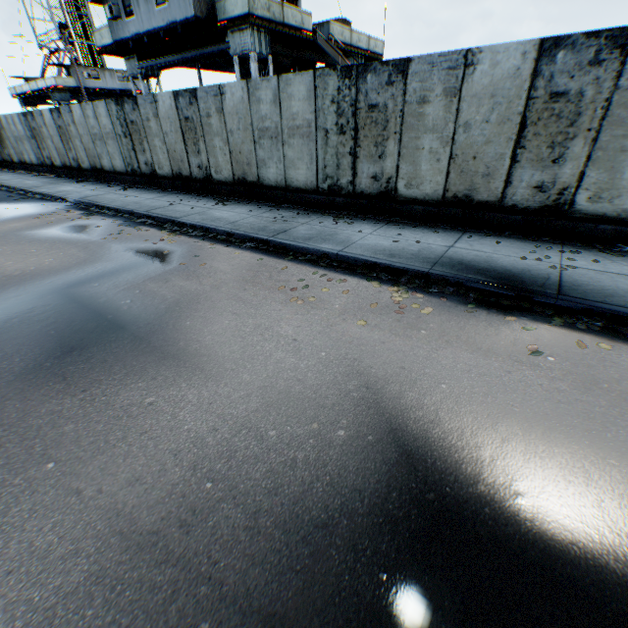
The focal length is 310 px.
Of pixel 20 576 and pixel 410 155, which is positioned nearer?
pixel 20 576

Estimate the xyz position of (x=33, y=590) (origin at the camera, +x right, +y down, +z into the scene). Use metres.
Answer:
(-1.77, 1.75, 1.99)

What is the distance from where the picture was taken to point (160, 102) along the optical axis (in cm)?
1168

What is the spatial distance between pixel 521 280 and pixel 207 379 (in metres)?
4.99

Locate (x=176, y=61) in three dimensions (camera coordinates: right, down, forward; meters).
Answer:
(-7.32, -13.42, 16.67)

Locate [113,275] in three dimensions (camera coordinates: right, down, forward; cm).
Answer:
(-403, -78, 631)

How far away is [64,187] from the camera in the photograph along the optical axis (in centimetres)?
1531

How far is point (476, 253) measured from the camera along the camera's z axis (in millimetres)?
6145

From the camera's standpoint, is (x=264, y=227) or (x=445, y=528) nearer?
(x=445, y=528)

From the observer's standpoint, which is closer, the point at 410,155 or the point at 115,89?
the point at 410,155

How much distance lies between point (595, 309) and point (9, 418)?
7189 millimetres

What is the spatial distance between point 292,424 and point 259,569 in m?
1.16

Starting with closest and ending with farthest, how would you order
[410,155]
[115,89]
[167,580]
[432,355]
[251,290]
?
1. [167,580]
2. [432,355]
3. [251,290]
4. [410,155]
5. [115,89]

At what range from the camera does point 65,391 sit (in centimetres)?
352

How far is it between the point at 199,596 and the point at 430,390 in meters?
2.58

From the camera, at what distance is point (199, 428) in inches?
119

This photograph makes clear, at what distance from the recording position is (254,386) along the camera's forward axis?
3488 millimetres

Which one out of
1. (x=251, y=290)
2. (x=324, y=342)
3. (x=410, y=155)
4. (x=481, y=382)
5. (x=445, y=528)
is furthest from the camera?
(x=410, y=155)

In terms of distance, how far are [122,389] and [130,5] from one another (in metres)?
20.7

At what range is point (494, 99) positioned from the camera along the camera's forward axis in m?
6.26

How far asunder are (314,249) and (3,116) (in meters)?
27.2

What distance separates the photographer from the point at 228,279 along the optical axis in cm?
597

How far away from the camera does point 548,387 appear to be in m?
3.34
